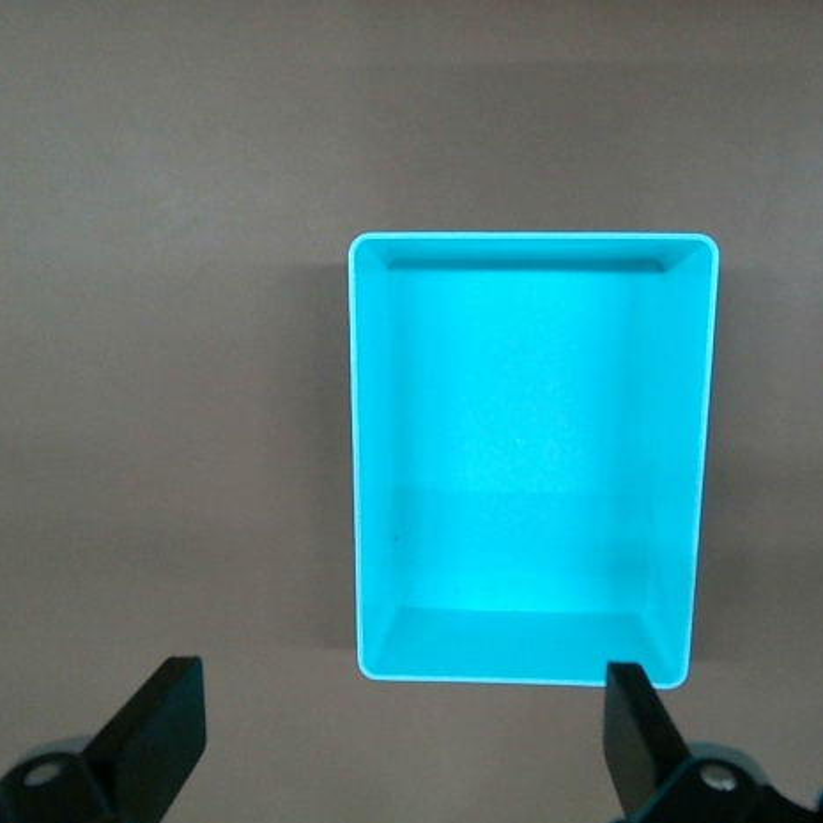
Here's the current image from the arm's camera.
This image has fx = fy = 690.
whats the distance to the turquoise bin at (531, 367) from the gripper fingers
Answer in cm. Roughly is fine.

41 cm

